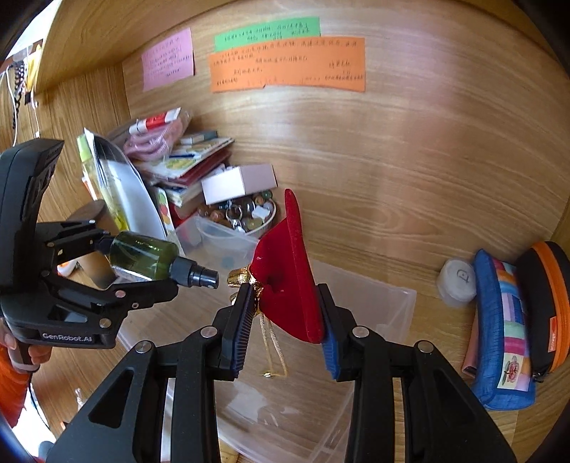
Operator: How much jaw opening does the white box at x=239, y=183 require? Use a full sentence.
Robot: The span of the white box at x=239, y=183 from edge to edge is 3.6 cm.
